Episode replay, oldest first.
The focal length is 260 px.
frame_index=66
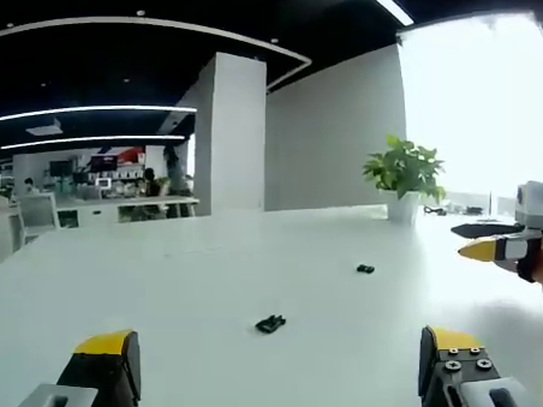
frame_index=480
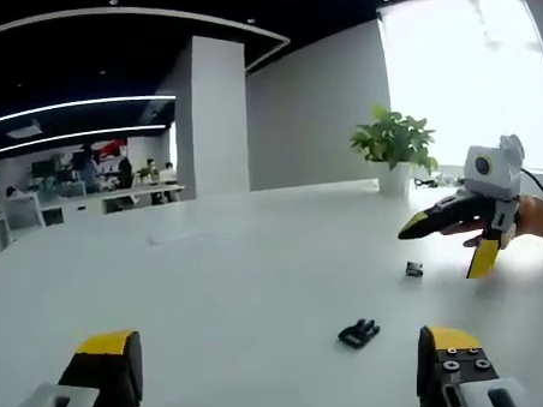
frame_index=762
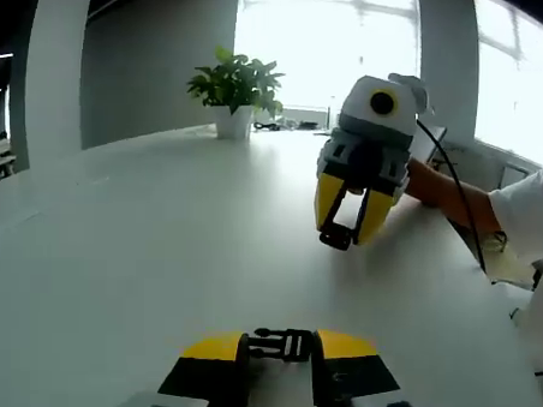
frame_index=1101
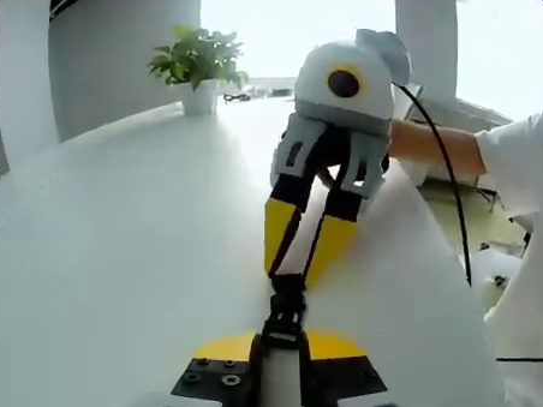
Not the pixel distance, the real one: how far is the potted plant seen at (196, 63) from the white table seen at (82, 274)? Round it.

Roughly 0.8 m

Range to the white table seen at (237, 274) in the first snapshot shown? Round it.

Roughly 0.4 m

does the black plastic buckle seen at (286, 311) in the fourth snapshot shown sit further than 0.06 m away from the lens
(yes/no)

Yes

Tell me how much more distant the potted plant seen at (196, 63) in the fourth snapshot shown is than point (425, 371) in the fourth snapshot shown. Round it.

Roughly 0.7 m

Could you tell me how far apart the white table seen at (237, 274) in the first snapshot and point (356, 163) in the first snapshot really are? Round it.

Roughly 2.7 m

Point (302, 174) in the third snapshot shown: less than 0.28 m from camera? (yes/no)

No

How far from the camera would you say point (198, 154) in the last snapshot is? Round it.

Roughly 0.4 m

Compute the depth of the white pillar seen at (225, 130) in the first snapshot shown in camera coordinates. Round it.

Roughly 3.0 m

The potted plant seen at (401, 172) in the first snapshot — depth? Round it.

Roughly 0.9 m

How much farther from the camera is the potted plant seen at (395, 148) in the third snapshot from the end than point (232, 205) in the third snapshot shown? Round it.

0.6 m

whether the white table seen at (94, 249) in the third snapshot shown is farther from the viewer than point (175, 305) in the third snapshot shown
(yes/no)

Yes

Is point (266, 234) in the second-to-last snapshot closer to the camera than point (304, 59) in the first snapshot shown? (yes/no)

Yes

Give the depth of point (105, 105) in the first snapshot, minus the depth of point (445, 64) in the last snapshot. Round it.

2.3 m

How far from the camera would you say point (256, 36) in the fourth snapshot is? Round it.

Roughly 2.0 m

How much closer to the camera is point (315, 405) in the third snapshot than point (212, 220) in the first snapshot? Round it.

0.8 m

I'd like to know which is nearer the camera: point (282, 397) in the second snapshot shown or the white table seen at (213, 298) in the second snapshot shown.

Point (282, 397) in the second snapshot shown

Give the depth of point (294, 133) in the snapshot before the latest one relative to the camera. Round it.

Roughly 1.2 m

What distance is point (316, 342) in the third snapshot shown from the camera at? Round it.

Roughly 0.1 m

